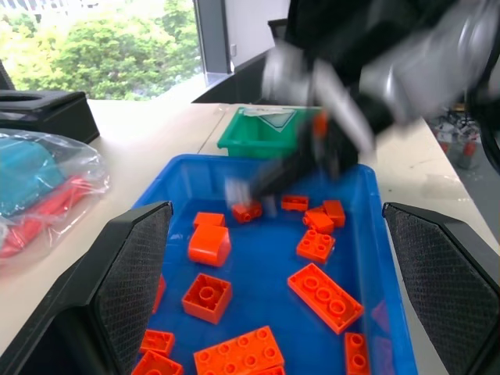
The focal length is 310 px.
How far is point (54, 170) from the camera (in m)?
0.386
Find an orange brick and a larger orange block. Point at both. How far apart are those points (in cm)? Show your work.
Orange brick: at (205, 301), depth ≈ 24.5 cm
Larger orange block: at (323, 296), depth ≈ 25.0 cm
Offset in the image plane ≈ 9.5 cm
Depth offset = 25.0 - 24.5 = 0.5 cm
Total distance = sqrt(offset in the image plane^2 + depth offset^2) = sqrt(9.5^2 + 0.5^2) = 9.5 cm
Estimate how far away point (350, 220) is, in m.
0.330
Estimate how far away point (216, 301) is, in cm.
24.8
